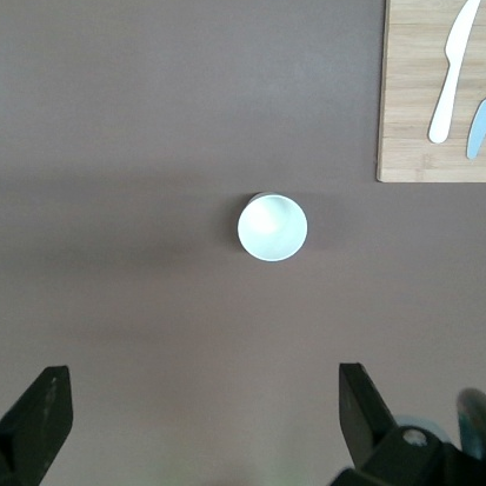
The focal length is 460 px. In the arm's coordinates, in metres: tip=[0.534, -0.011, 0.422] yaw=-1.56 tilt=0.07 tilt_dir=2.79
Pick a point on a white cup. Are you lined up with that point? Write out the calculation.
White cup: pixel (272, 226)
Where the gripper would land: (231, 190)
Error right in the image ~ 0.052 m
Error up in the image ~ -0.044 m
Image right, in the arm's axes = (cos(yaw), sin(yaw)) = (cos(-1.56), sin(-1.56)) = (0.011, -1.000)
Image up, in the arm's axes = (-sin(yaw), cos(yaw)) = (1.000, 0.011)
Move = error right * image right + error up * image up = 0.052 * (0.011, -1.000) + (-0.044) * (1.000, 0.011) = (-0.043, -0.052) m
Target = tip + move = (0.534, -0.011) + (-0.043, -0.052) = (0.491, -0.063) m
Distance to move = sqrt((-0.043)**2 + (-0.052)**2) = 0.067 m
Lined up (within 0.02 m)? 0.067 >= 0.02, so no
